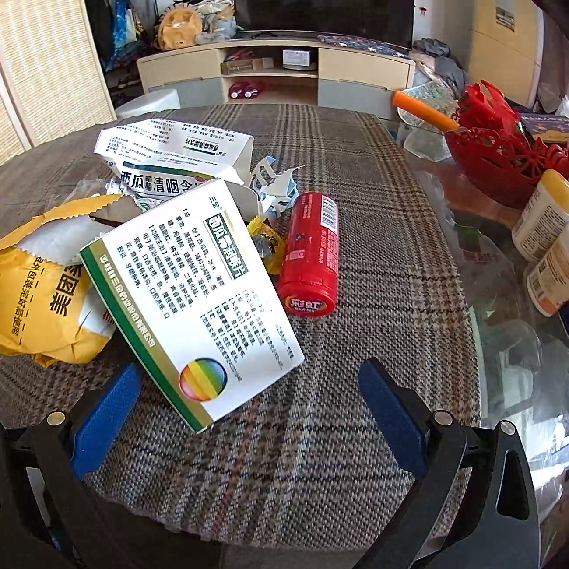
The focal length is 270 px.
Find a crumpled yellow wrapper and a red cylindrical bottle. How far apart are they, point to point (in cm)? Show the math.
Crumpled yellow wrapper: at (34, 297), depth ~ 9.4 cm
Red cylindrical bottle: at (310, 254), depth ~ 15.1 cm
Offset across the image ~ 13.5 cm
Depth offset = 15.1 - 9.4 = 5.7 cm
Distance = sqrt(offset across the image**2 + depth offset**2) = sqrt(13.5**2 + 5.7**2) = 14.7 cm
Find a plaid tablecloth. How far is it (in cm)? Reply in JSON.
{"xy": [358, 184], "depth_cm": 23.3}
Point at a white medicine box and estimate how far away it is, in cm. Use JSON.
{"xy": [205, 297], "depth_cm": 10.7}
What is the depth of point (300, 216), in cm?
17.4
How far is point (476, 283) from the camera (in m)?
0.258
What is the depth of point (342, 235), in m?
0.194
